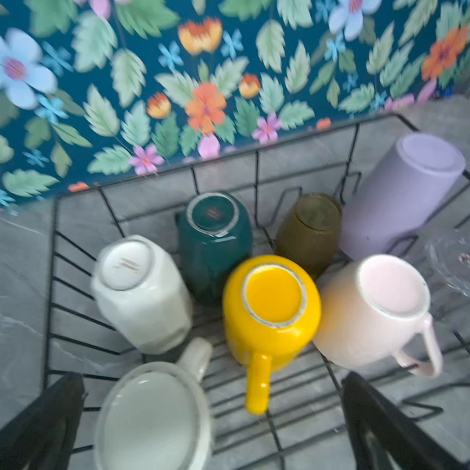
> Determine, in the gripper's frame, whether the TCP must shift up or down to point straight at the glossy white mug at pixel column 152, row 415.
Shift down.
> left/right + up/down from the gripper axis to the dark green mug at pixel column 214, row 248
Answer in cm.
Move the gripper 0.4 cm right and 2.2 cm down.
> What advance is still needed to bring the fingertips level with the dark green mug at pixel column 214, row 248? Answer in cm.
That'd be 14.0 cm.
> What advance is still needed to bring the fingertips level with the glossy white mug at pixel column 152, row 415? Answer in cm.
That'd be 5.2 cm.
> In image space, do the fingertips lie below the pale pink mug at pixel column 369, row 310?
Yes.
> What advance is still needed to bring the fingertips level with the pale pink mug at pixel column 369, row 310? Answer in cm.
That'd be 9.1 cm.
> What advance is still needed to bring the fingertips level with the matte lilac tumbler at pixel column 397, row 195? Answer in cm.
That'd be 18.2 cm.
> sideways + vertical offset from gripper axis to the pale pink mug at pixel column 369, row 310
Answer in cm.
To line the gripper up with the pale pink mug at pixel column 369, row 310 in its own frame, it should move 12.0 cm right and 4.6 cm down.
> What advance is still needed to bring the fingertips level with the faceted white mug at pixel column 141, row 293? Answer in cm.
That'd be 10.6 cm.
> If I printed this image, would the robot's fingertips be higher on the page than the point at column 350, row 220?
No.
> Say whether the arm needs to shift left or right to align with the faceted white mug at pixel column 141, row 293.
Left, as far as I can tell.
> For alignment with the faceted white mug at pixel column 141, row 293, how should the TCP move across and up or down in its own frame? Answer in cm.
Shift 5.4 cm left and 4.1 cm down.
